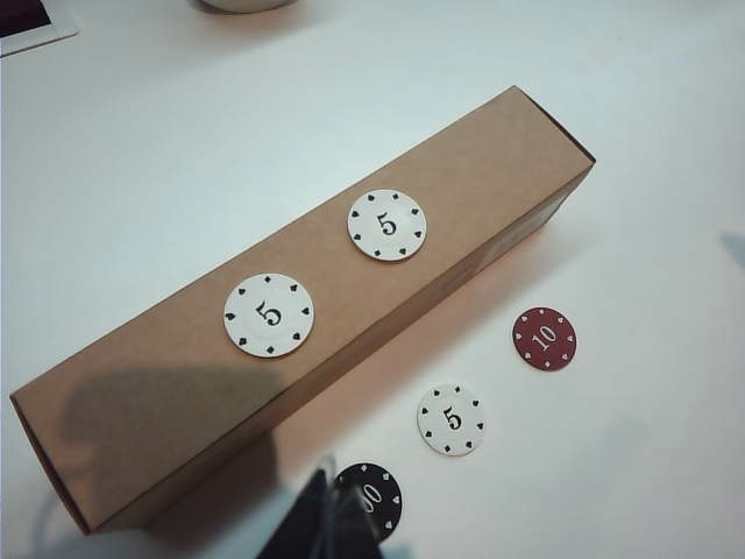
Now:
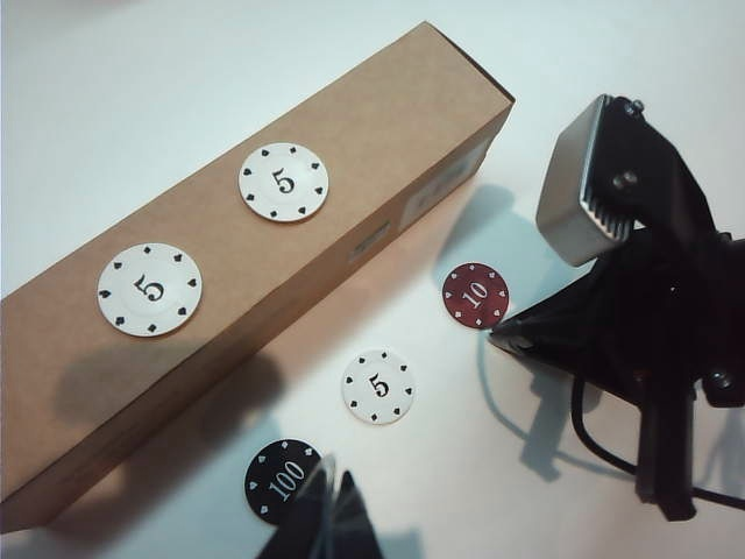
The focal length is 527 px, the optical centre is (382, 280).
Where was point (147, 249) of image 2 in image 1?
[267, 279]
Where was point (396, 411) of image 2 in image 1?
[468, 445]
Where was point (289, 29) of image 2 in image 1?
[378, 82]
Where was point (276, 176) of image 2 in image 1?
[380, 219]
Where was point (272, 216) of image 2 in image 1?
[376, 254]
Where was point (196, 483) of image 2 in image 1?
[281, 498]
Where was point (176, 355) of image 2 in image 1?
[289, 376]
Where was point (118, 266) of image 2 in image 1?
[242, 292]
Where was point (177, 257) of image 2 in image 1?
[293, 287]
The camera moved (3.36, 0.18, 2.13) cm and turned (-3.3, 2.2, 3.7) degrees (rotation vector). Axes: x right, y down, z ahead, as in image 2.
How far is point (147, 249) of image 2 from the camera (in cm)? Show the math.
Same point in image 1: (267, 279)
Lens distortion: small
With the camera's turn undone = (267, 279) rotated by (3.3, -2.2, -3.7) degrees = (245, 257)
Shift in x = 245 − 147 = 98 px
Pixels from centre = 245 − 382 = -137 px
Depth = (focal length × move right − pixels from centre × move ahead) / shift = (527 × 3.36 − (-137) × 2.13) / 98 = (1770.72 − (-291.81)) / 98 = 2062.53 / 98 = 21.0 cm
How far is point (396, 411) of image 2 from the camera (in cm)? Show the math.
Same point in image 1: (468, 445)
Lens distortion: small
With the camera's turn undone = (468, 445) rotated by (3.3, -2.2, -3.7) degrees = (455, 406)
Shift in x = 455 − 396 = 59 px
Pixels from centre = 455 − 382 = 73 px
Depth = (focal length × move right − pixels from centre × move ahead) / shift = (527 × 3.36 − 73 × 2.13) / 59 = (1770.72 − 155.49) / 59 = 1615.23 / 59 = 27.4 cm
